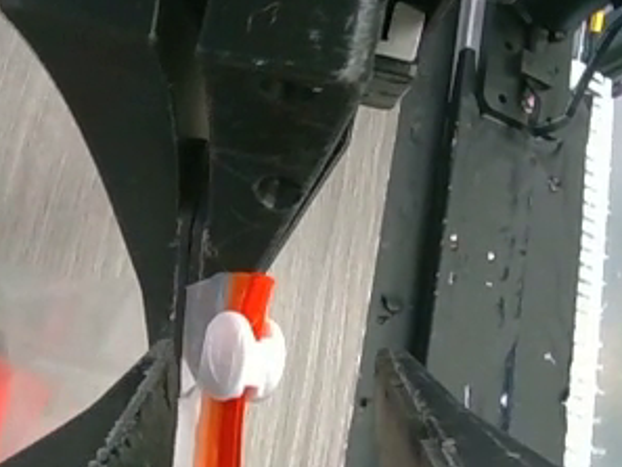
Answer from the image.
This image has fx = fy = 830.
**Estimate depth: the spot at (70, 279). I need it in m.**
Approximately 0.380 metres.

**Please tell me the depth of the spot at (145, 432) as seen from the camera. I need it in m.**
Approximately 0.100 metres.

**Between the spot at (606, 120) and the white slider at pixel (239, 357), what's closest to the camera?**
The white slider at pixel (239, 357).

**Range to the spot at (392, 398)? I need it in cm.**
Approximately 11.8 centimetres.

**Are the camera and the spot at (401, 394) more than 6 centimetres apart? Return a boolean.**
True

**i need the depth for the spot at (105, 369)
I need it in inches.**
Approximately 14.9 inches.

